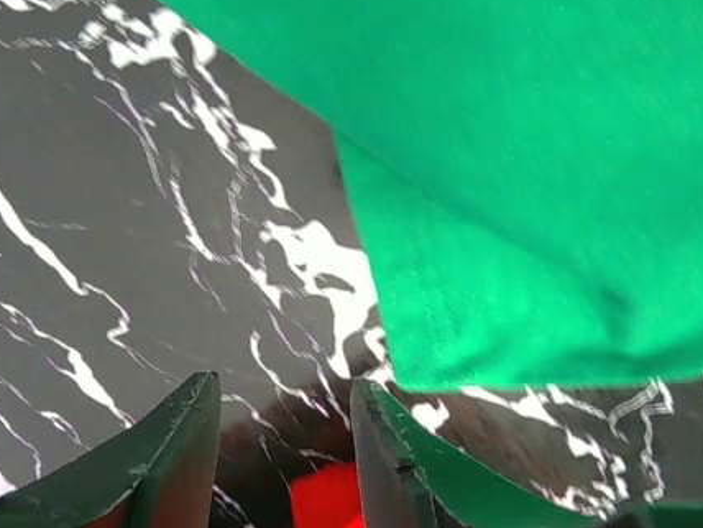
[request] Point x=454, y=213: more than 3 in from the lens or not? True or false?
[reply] true
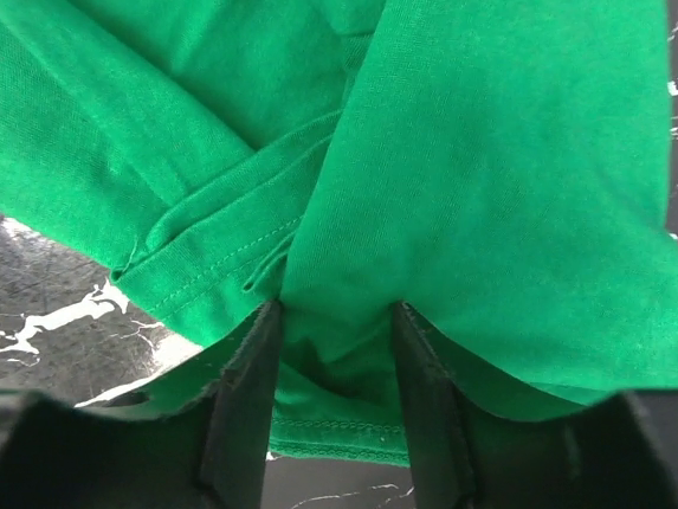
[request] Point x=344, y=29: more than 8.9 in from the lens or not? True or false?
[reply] false
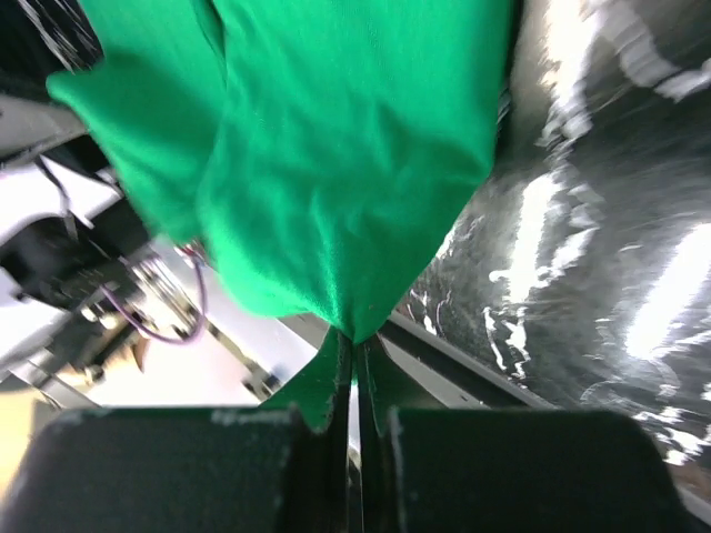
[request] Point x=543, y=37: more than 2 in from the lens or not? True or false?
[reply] true
